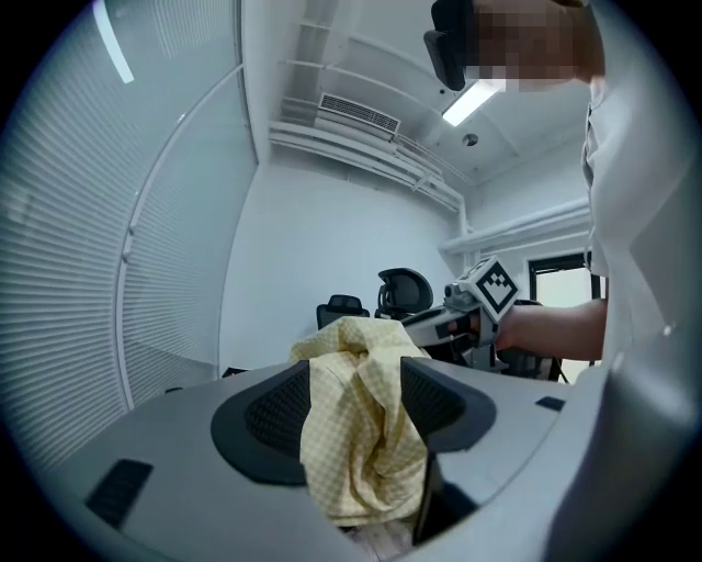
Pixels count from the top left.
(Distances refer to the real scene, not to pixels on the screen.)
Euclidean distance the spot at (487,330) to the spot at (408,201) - 2.8 meters
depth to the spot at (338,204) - 2.0 meters
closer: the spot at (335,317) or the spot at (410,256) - the spot at (335,317)
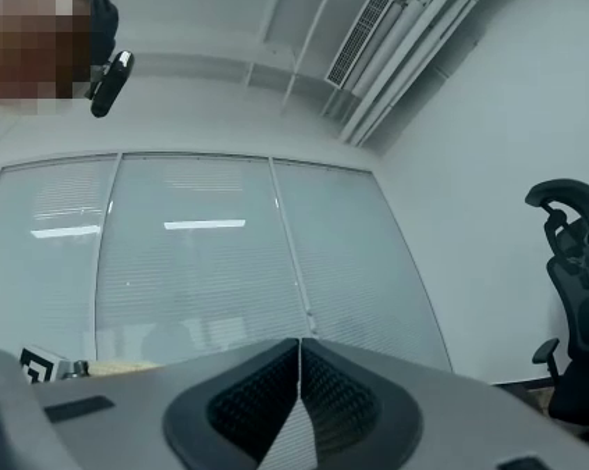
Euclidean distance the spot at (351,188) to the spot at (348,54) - 1.2 meters
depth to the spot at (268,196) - 1.5 meters
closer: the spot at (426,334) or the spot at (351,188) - the spot at (426,334)
